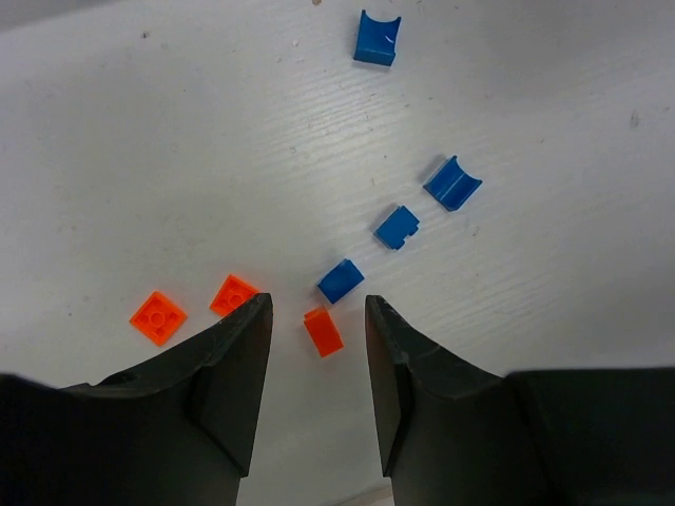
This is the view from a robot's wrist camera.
If the robot picked up the blue brick seen at column 402, row 224, would it need to carry it left or right to reach the square orange lego seen at column 158, row 318? Answer: left
Against the blue brick seen at column 402, row 224, is the square orange lego seen at column 158, row 318 down or up in the picture? Answer: down
